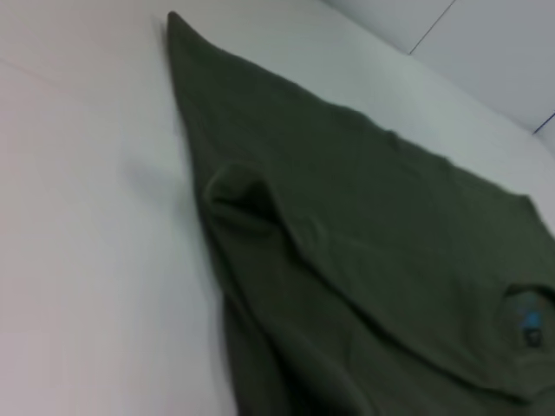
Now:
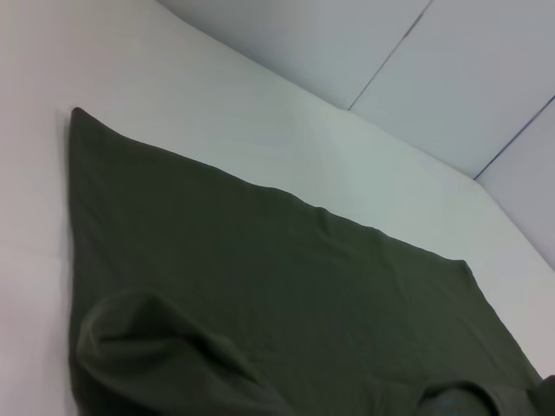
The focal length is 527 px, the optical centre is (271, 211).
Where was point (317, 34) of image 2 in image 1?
out of view
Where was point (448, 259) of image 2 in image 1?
[513, 192]
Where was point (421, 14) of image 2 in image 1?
out of view
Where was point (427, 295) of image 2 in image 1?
[495, 219]
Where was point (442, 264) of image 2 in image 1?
[507, 196]
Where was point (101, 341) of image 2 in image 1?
[216, 200]
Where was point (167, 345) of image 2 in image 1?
[273, 216]
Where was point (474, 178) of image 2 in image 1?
[533, 132]
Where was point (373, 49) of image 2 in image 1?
out of view
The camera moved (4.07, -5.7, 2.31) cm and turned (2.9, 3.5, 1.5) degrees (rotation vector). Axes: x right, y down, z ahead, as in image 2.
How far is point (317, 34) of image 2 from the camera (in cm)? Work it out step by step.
In image 1: out of view, so can't triangulate
Depth by eye ≈ 83.8 cm
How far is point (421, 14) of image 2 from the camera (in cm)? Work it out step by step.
In image 1: out of view, so can't triangulate
Depth by eye ≈ 85.8 cm
